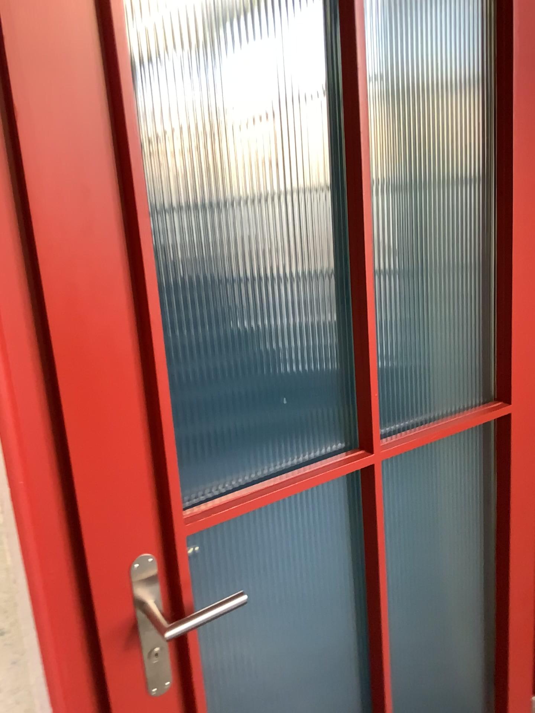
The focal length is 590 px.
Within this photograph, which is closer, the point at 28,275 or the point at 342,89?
the point at 28,275

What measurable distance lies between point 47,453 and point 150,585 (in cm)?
25

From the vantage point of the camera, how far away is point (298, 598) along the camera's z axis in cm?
106

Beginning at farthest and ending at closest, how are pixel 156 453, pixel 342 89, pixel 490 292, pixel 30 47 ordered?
pixel 490 292 > pixel 342 89 > pixel 156 453 > pixel 30 47

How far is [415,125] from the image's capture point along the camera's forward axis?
1.50 meters

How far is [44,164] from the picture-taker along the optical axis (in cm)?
70

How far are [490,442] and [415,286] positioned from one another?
48 cm

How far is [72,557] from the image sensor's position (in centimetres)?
82

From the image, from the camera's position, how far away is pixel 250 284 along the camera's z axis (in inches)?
139

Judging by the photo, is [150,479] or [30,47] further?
[150,479]

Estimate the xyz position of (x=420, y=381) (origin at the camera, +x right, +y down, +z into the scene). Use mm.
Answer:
(402, 72, 1568)

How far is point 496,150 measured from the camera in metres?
1.17

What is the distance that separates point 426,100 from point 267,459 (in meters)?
1.95

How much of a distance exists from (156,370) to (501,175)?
819 mm

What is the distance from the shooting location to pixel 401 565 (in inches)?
67.2

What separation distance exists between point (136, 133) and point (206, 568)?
645 mm

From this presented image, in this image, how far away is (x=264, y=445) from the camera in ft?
9.90

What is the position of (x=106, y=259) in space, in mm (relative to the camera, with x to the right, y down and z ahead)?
(-209, -123, 762)

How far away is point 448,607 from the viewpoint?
5.70 feet

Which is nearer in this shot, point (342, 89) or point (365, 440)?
point (342, 89)

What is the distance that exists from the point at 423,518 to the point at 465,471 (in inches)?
7.4

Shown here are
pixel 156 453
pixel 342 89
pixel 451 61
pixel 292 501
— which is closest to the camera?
pixel 156 453

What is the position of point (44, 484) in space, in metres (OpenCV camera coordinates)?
(-0.29, 0.17, 0.78)
